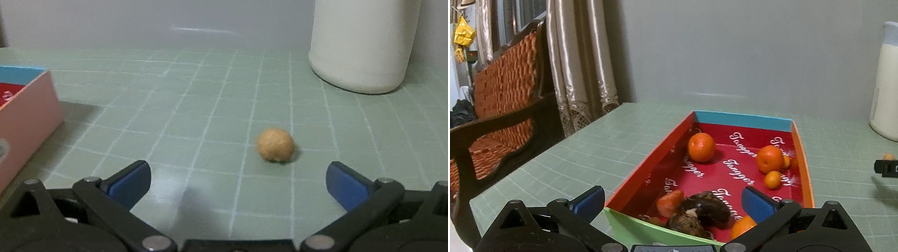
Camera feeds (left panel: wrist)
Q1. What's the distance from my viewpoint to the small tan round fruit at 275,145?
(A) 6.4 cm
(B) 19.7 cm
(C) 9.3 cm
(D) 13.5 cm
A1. B

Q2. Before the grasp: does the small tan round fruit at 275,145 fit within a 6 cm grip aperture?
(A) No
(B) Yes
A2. B

